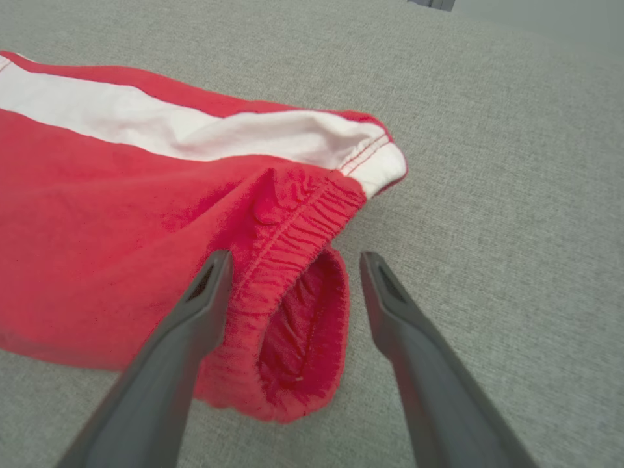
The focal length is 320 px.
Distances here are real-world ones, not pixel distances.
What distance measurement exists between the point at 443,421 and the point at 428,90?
20.9 centimetres

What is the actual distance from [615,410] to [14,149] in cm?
33.1

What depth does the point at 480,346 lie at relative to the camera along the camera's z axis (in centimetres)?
14.2

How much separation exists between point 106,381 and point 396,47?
27.7cm

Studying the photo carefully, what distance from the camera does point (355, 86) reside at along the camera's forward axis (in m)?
0.218

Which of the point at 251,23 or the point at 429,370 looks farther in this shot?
the point at 251,23

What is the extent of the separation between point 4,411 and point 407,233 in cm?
20.6

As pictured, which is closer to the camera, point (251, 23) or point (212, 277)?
point (212, 277)

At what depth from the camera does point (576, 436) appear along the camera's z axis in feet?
0.422

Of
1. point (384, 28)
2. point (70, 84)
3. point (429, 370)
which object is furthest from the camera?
point (384, 28)

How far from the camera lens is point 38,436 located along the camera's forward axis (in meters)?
0.127

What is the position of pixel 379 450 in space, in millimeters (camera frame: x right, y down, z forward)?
(25, 83, 126)

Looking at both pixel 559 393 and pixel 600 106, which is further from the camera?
pixel 600 106

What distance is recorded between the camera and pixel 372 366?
13.8cm

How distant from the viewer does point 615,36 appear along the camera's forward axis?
0.471 metres

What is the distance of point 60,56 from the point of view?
0.236 m

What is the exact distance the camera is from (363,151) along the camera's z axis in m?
0.126

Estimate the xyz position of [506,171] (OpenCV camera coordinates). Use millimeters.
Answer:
(105, -34, 185)

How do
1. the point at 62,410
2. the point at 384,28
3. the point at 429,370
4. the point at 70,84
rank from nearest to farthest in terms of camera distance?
the point at 429,370 → the point at 62,410 → the point at 70,84 → the point at 384,28

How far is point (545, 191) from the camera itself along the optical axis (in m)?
0.180

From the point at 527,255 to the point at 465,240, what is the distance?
2.9 cm

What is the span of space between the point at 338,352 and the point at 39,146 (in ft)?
0.682

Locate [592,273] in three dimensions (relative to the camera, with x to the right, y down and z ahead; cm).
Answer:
(13.0, 1.8, 15.9)
